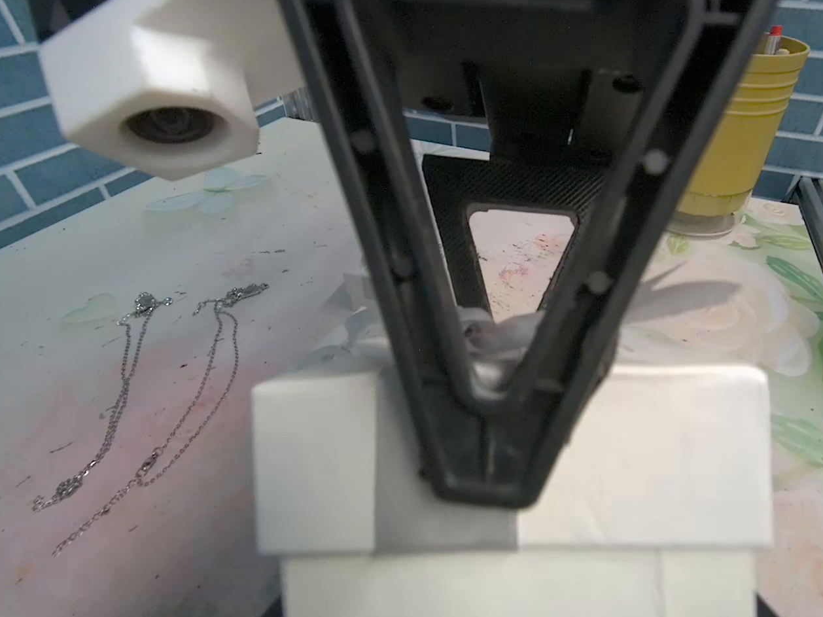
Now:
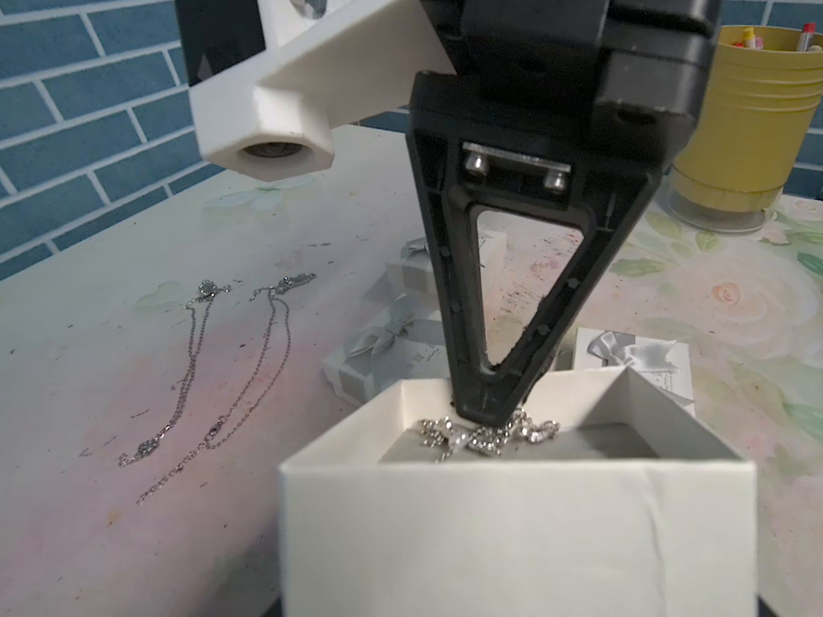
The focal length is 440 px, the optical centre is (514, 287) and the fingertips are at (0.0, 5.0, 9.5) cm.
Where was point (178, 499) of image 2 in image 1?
[102, 547]
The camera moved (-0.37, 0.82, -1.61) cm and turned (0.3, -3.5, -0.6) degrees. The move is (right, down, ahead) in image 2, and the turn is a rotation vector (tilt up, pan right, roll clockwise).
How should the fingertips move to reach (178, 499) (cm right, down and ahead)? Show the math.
Same point in image 1: (102, 547)
Lens distortion: small
With the camera's turn undone = (102, 547) rotated by (-0.3, 3.5, 0.6) degrees = (146, 532)
Shift in y = 532 - 499 = 33 px
Pixels from centre = 532 - 287 = 245 px
Depth = (focal length * move down - pixels from centre * move ahead) / shift = (440 * 0.82 - 245 * (-1.61)) / 33 = (360.8 - (-394.45)) / 33 = 755.25 / 33 = 22.9 cm
Right of the camera: about -17.5 cm
Down from the camera: about 10.3 cm
From the fingertips = (right, down, depth) - fingertips = (-17.5, 10.3, 22.9) - (0.0, 5.0, 9.5) = (-17.5, 5.3, 13.4) cm
Would the fingertips close on that exact spot? no
